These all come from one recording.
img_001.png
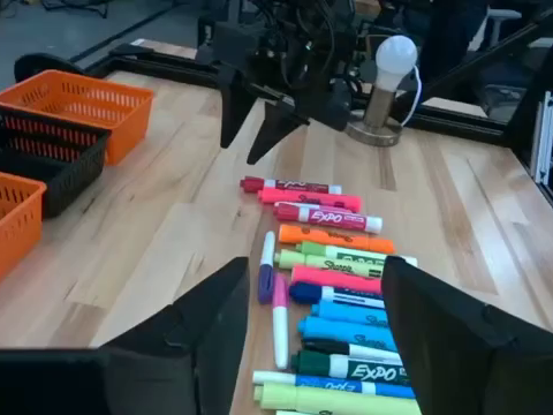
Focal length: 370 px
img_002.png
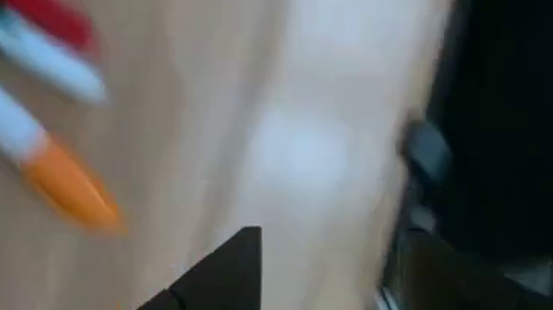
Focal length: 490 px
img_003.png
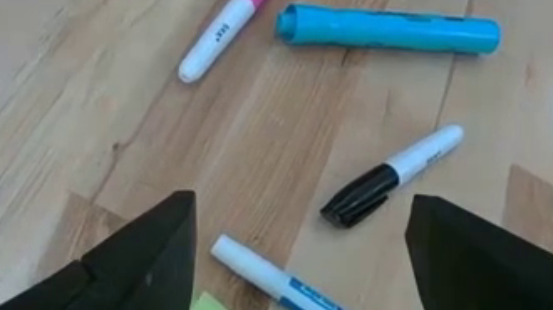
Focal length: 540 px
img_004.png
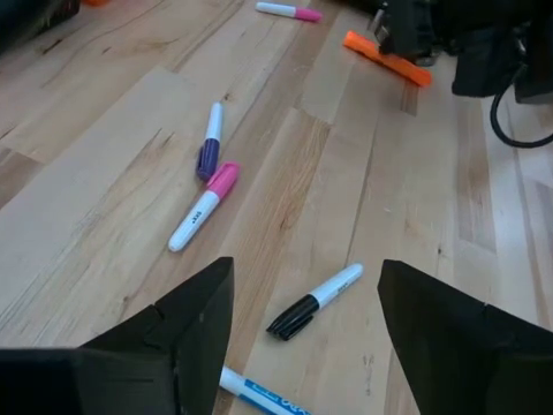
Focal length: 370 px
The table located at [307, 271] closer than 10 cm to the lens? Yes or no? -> no
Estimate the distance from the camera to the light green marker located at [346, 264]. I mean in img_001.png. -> 35.5 cm
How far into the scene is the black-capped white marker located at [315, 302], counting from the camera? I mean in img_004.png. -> 23.7 cm
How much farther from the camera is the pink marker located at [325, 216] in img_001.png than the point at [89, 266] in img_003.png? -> 33.2 cm
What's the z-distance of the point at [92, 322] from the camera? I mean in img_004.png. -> 20.4 cm
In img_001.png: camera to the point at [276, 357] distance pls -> 28.3 cm
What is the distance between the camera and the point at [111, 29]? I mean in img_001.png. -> 340.7 cm
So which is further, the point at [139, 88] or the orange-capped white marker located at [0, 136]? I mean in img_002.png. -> the point at [139, 88]
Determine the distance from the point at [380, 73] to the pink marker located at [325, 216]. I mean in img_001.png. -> 27.9 cm
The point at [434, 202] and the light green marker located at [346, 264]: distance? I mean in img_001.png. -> 20.7 cm
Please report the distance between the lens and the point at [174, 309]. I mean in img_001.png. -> 7.3 cm
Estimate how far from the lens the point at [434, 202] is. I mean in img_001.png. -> 49.0 cm
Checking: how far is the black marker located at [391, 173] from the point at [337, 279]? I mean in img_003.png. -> 5.0 cm
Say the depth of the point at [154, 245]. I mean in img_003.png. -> 8.0 cm
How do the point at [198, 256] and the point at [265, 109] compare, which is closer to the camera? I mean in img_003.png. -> the point at [198, 256]
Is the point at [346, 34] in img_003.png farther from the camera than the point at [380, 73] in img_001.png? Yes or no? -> no
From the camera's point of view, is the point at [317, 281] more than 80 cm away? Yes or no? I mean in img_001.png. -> no
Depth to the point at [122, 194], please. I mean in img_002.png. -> 17.1 cm
